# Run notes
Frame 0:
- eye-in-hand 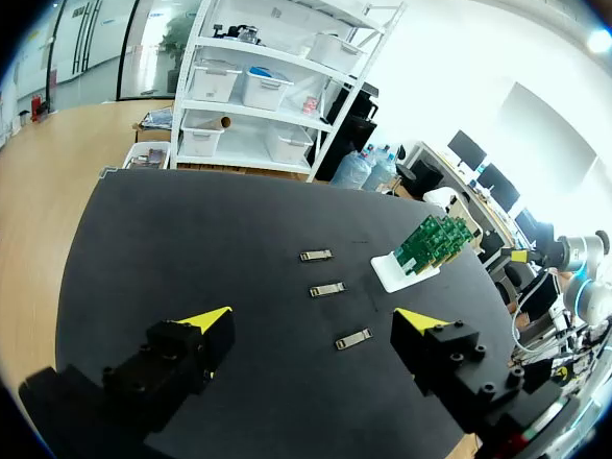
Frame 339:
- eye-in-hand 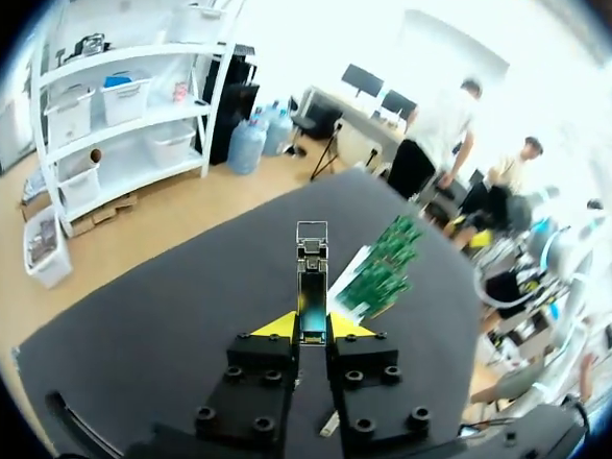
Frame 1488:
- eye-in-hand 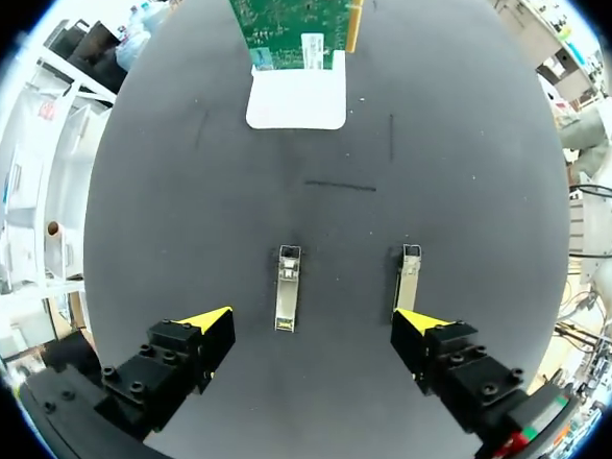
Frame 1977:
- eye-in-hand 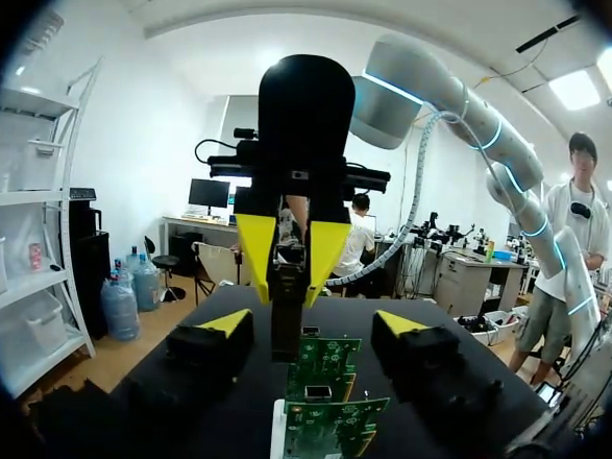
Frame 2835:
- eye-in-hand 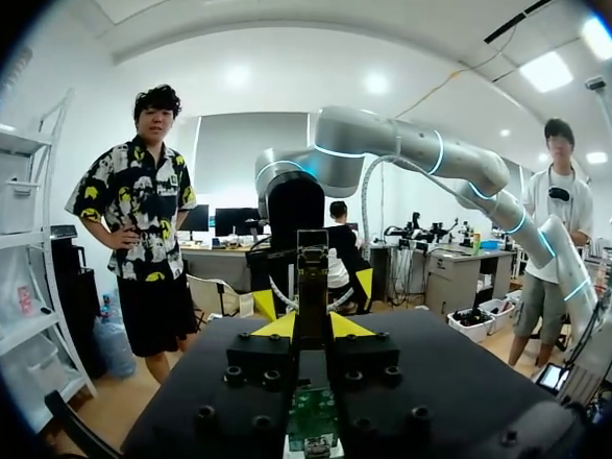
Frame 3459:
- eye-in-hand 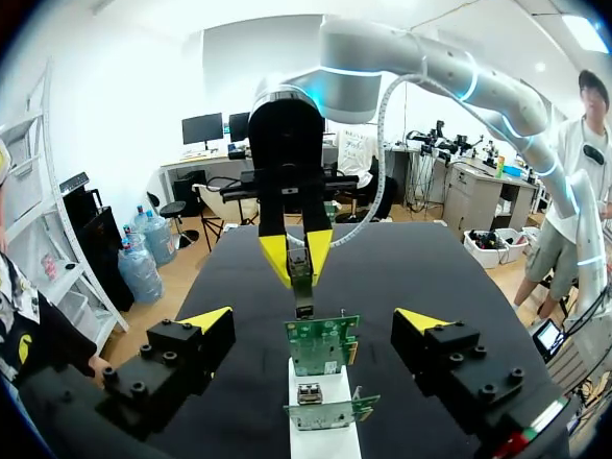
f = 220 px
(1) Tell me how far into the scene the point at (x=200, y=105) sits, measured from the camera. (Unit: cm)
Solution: The point at (x=200, y=105) sits 239.6 cm from the camera.
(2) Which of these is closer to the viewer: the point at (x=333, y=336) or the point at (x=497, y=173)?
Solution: The point at (x=333, y=336) and the point at (x=497, y=173) differ in depth, and the closer of them is the point at (x=333, y=336).
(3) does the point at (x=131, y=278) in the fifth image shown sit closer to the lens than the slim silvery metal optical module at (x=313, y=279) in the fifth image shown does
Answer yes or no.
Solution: no
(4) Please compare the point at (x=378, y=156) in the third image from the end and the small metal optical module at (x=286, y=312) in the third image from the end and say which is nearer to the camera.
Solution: Weighing the point at (x=378, y=156) in the third image from the end against the small metal optical module at (x=286, y=312) in the third image from the end for camera distance, the nearer is the small metal optical module at (x=286, y=312) in the third image from the end.
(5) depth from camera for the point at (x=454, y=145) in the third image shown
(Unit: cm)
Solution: The picture puts the point at (x=454, y=145) in the third image shown at a depth of 15.3 cm.
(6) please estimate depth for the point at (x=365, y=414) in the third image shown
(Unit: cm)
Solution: Relative to the camera, the point at (x=365, y=414) in the third image shown sits at a depth of 14.5 cm.
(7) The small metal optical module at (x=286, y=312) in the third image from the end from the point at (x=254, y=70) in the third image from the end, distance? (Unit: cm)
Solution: Straight-line distance, the small metal optical module at (x=286, y=312) in the third image from the end to the point at (x=254, y=70) in the third image from the end: 288.3 cm.
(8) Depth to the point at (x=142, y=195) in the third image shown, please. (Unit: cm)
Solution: The distance between the lens and the point at (x=142, y=195) in the third image shown is 16.6 cm.
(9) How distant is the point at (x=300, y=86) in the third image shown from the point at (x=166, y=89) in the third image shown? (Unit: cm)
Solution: The real-world distance between the point at (x=166, y=89) in the third image shown and the point at (x=300, y=86) in the third image shown is approximately 15.8 cm.
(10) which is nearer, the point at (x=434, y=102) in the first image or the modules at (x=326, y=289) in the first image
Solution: Of the two, the point at (x=434, y=102) in the first image and the modules at (x=326, y=289) in the first image, the one nearest the camera is the modules at (x=326, y=289) in the first image.
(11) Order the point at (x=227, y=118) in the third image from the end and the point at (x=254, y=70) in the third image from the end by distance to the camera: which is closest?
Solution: For the point at (x=227, y=118) in the third image from the end versus the point at (x=254, y=70) in the third image from the end, closer to the camera is the point at (x=254, y=70) in the third image from the end.
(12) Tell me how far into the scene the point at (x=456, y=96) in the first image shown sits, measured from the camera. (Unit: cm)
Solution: The estimated depth of the point at (x=456, y=96) in the first image shown from the camera is 198.7 cm.
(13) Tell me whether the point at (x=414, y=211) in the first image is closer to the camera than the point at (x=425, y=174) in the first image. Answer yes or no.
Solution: yes
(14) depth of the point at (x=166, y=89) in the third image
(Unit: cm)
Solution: The distance between the lens and the point at (x=166, y=89) in the third image is 17.1 cm.
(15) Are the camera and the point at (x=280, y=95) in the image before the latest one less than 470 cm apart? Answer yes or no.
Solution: yes
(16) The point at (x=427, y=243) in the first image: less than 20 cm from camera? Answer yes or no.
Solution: no
